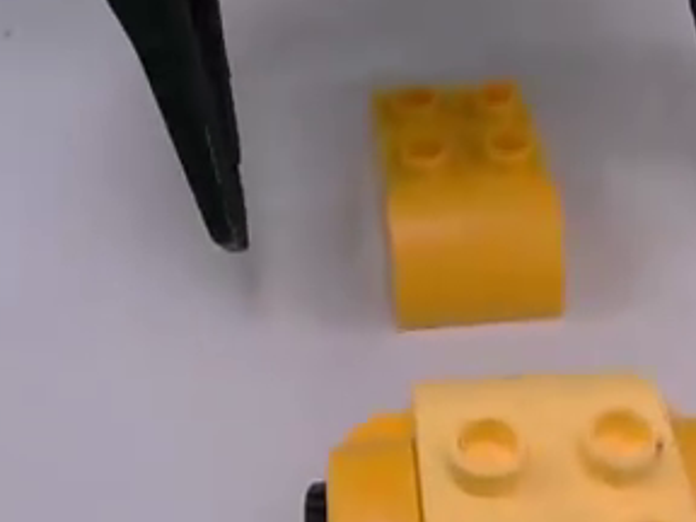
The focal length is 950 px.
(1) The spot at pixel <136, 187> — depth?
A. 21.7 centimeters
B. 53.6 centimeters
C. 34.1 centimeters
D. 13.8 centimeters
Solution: A
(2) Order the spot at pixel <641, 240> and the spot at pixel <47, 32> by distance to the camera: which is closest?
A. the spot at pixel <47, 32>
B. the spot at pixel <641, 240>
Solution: B
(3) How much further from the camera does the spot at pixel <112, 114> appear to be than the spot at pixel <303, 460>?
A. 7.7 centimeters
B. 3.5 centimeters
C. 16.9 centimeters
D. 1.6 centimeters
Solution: A
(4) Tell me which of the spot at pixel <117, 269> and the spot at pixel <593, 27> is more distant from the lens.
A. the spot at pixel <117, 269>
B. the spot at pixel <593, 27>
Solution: B
